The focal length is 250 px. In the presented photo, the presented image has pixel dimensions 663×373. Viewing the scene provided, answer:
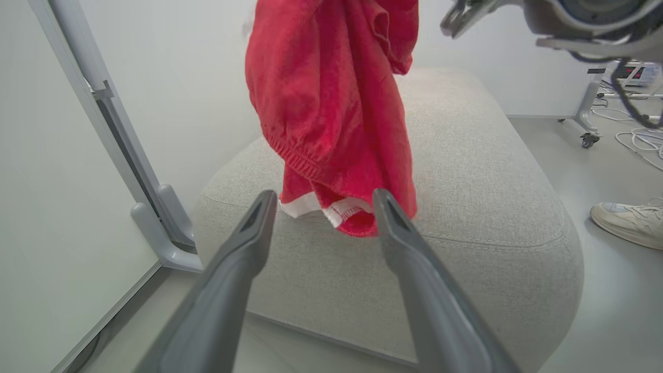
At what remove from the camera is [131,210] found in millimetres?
558

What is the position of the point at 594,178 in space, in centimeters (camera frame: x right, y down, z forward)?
(93.5, 0.1, 86.1)

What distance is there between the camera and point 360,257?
0.986ft

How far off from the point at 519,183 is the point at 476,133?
13.3 cm

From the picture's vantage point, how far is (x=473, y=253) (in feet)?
0.862

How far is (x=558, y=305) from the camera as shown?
0.251 meters

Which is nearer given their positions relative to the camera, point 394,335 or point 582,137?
point 394,335

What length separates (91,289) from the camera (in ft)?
1.592

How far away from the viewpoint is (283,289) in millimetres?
371

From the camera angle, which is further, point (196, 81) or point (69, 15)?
point (196, 81)

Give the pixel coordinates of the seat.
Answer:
(465, 207)

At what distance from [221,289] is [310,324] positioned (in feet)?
1.268

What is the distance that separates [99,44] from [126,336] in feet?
2.042

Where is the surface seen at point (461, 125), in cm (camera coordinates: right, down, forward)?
(22.9, -9.3, 44.3)

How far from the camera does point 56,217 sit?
0.426 meters

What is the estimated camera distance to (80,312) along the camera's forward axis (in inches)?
18.33

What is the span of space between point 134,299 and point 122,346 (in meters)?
0.127

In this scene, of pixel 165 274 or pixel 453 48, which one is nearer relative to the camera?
pixel 165 274

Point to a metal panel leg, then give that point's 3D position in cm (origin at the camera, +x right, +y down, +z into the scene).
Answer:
(152,219), at (-43.4, 10.1, 60.3)
